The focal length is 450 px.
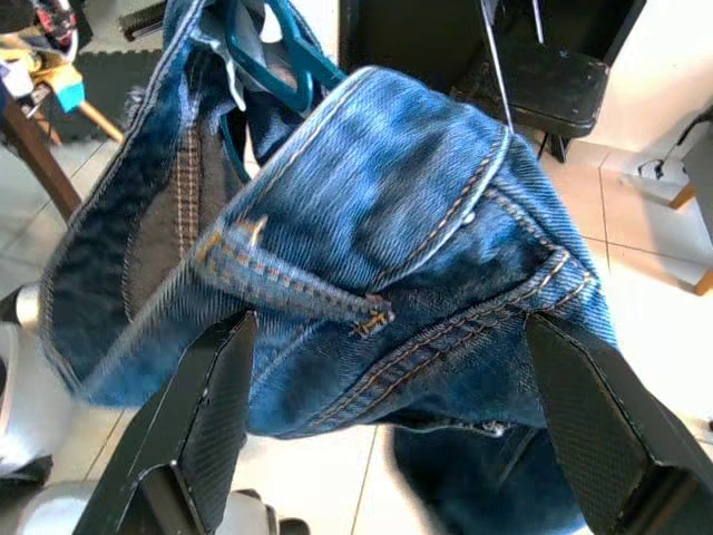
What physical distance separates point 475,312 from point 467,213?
0.092 feet

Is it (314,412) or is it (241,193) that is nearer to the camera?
(241,193)

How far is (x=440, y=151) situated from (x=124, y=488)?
9.7 cm

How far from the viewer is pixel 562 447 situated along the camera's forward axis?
93mm

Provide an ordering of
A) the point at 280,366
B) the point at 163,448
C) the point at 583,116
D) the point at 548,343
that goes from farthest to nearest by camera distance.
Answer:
the point at 583,116
the point at 280,366
the point at 548,343
the point at 163,448

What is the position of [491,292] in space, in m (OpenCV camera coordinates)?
(0.036, 0.008, 0.118)

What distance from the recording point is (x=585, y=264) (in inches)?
4.43

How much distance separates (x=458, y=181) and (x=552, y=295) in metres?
0.037

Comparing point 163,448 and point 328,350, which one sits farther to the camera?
point 328,350

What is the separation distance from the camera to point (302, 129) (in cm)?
11.3

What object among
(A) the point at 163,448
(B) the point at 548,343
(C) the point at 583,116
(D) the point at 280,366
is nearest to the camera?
(A) the point at 163,448

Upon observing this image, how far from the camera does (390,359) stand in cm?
13.6

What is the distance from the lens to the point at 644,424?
7.2cm

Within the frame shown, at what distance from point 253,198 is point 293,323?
0.128 feet

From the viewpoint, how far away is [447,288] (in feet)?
0.398

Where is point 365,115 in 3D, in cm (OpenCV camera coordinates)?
(0.2, -3.8, 11.7)

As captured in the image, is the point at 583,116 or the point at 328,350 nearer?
the point at 328,350

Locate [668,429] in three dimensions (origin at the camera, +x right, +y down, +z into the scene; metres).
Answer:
(0.050, 0.027, 0.071)

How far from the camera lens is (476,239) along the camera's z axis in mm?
115

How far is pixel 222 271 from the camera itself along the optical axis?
0.363 feet

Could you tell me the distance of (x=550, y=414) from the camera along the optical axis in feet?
0.323

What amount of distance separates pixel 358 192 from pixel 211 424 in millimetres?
65

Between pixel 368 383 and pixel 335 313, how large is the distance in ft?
0.104
